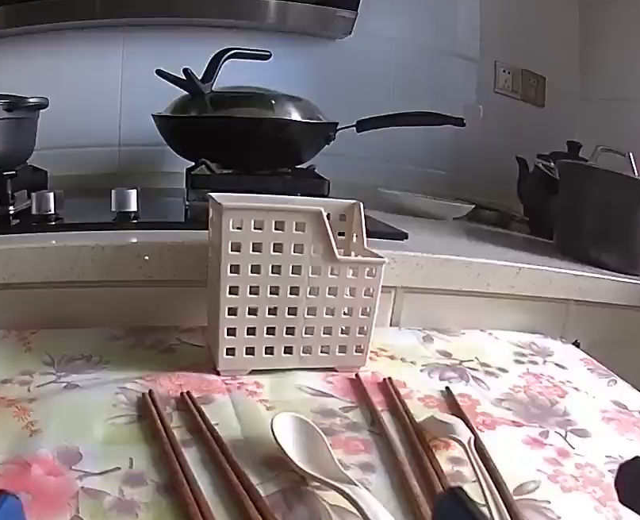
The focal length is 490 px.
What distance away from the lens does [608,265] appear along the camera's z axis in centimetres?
68.9

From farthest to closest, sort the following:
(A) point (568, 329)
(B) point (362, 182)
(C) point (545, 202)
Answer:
1. (B) point (362, 182)
2. (C) point (545, 202)
3. (A) point (568, 329)

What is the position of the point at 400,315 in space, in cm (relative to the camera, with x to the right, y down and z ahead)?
(9.6, 6.3, 57.0)

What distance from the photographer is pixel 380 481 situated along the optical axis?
0.933 feet

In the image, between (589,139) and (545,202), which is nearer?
(545,202)

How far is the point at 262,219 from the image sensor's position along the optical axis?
0.376 metres

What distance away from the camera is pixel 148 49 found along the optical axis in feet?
3.073

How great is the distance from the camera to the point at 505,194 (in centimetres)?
124.8

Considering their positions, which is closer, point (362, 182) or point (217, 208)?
point (217, 208)

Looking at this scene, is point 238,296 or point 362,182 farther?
point 362,182

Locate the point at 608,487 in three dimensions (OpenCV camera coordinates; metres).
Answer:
(0.229, 0.153, 0.295)

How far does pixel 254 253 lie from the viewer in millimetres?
379

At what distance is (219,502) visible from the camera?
0.244m

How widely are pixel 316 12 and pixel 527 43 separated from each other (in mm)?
629

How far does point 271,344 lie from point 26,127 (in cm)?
55.7

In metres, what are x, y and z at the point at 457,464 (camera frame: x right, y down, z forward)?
(0.102, 0.137, 0.313)

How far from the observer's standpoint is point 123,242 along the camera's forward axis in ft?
1.474

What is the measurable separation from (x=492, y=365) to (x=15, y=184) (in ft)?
2.212

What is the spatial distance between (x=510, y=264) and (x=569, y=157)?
0.548 m

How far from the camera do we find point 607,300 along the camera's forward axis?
2.100 ft

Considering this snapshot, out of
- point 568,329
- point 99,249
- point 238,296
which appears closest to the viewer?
point 238,296

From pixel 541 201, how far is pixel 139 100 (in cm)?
86.3

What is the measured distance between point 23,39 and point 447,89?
97.4cm
